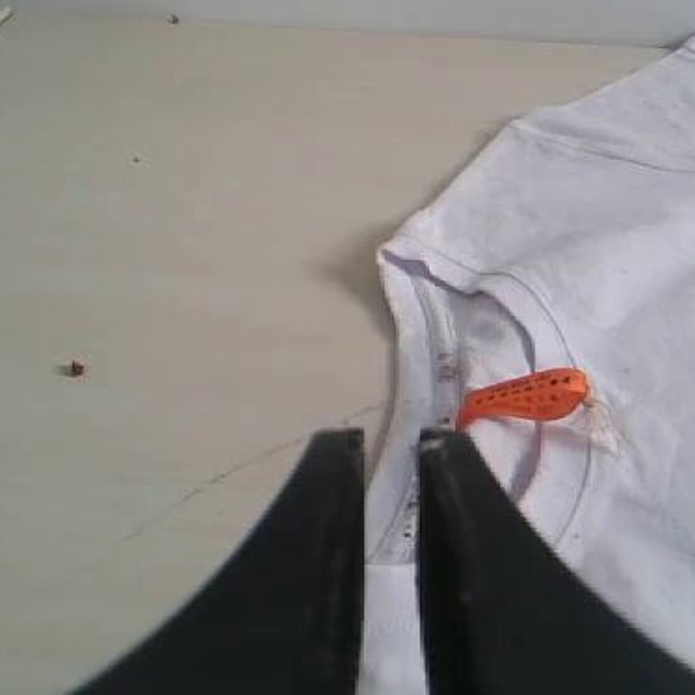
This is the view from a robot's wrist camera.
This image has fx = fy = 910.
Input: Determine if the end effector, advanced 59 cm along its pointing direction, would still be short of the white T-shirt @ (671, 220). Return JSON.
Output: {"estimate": false}
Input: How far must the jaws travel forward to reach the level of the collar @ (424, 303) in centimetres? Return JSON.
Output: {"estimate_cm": 28.0}
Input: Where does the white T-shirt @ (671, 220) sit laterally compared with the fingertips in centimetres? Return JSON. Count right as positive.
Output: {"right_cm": 14.5}
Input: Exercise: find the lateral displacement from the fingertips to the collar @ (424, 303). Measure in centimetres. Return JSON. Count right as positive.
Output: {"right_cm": 1.5}
